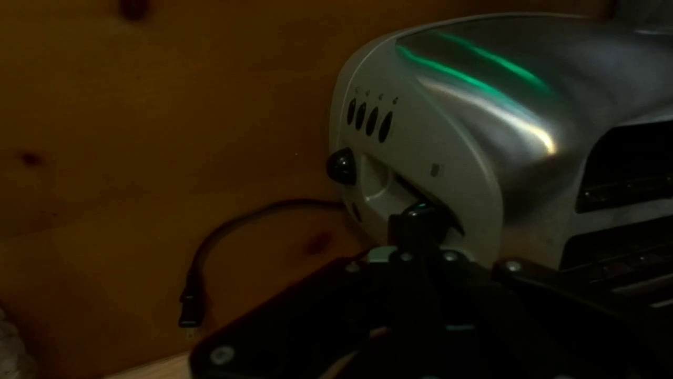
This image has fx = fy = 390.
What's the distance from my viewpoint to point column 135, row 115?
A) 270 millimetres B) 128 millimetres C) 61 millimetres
A)
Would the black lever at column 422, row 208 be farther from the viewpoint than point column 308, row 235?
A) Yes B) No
B)
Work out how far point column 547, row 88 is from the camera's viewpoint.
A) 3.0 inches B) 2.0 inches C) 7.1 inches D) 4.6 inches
C)
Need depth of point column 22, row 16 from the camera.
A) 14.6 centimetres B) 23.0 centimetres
B)
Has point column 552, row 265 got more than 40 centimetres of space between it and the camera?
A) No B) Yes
A)
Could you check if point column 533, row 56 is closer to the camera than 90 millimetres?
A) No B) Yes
A)
